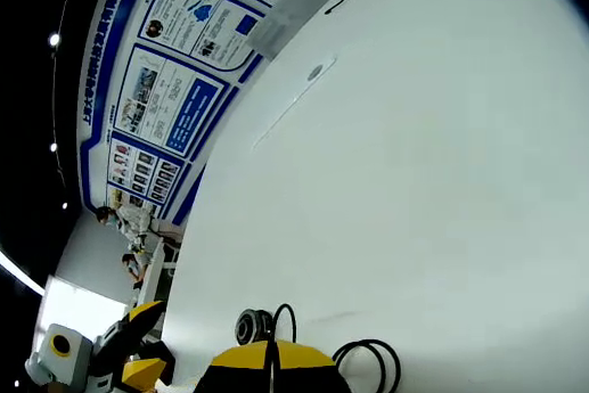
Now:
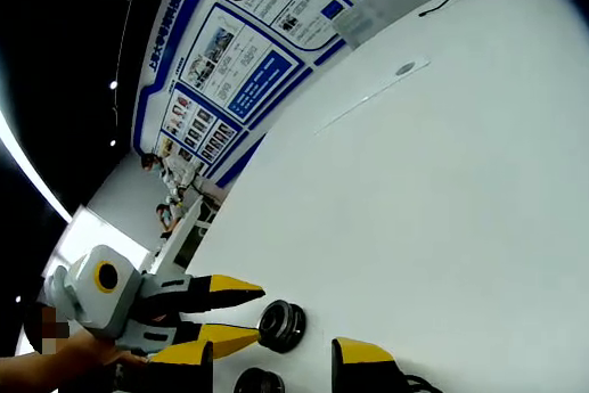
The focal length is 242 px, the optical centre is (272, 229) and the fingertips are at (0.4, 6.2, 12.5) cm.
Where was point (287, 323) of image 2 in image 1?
[257, 327]
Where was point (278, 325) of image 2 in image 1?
[250, 331]
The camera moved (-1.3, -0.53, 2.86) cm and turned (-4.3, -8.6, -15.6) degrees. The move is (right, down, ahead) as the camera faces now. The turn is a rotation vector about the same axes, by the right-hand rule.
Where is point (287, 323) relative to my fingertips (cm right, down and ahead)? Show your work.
Same point in image 1: (257, 327)
Lens distortion: small
Corrected for the turn = (257, 327) rotated by (4.3, 8.6, 15.6) degrees = (270, 304)
Parallax in y = 304 − 323 = -19 px
Pixels from centre = 304 − 229 = 75 px
Depth = (focal length × move down − pixels from centre × move ahead) / parallax = (242 × (-0.53) − 75 × 2.86) / (-19) = (-128.26 − 214.5) / (-19) = -342.76 / (-19) = 18.0 cm
Right of the camera ≈ 1.2 cm
Down from the camera ≈ 7.4 cm
Offset = (right, down, depth) − fingertips = (1.2, 7.4, 18.0) − (0.4, 6.2, 12.5) = (0.8, 1.2, 5.5) cm
Between the fingers? no
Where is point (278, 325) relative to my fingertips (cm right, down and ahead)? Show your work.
Same point in image 1: (250, 331)
Lens distortion: small
Corrected for the turn = (250, 331) rotated by (4.3, 8.6, 15.6) degrees = (263, 305)
Parallax in y = 305 − 325 = -20 px
Pixels from centre = 305 − 229 = 76 px
Depth = (focal length × move down − pixels from centre × move ahead) / parallax = (242 × (-0.53) − 76 × 2.86) / (-20) = (-128.26 − 217.36) / (-20) = -345.62 / (-20) = 17.3 cm
Right of the camera ≈ 0.5 cm
Down from the camera ≈ 7.2 cm
Offset = (right, down, depth) − fingertips = (0.5, 7.2, 17.3) − (0.4, 6.2, 12.5) = (0.1, 1.0, 4.8) cm
Between the fingers? no
